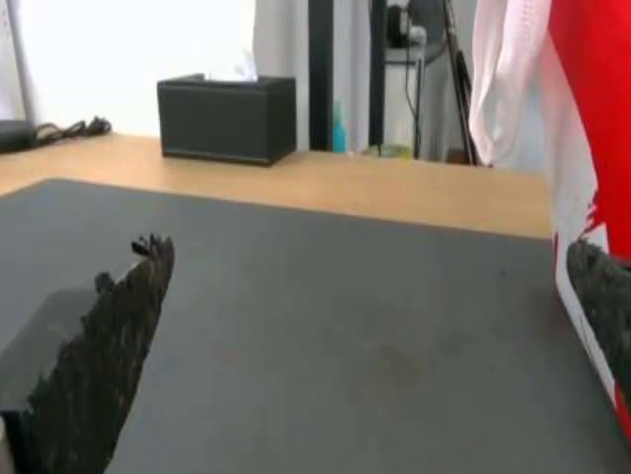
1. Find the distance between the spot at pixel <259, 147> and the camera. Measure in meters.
0.767 m
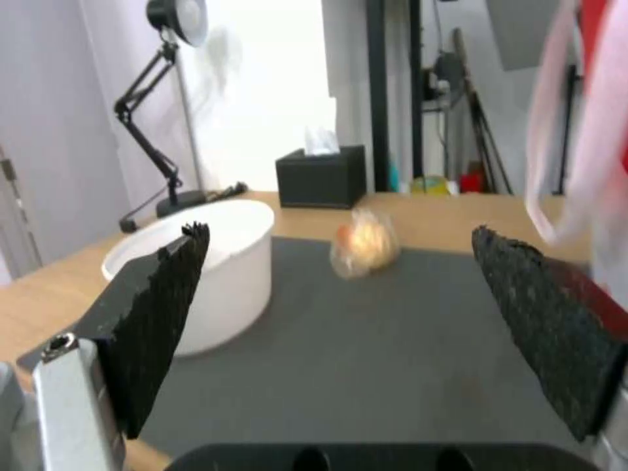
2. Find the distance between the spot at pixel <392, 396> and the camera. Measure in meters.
0.307 m
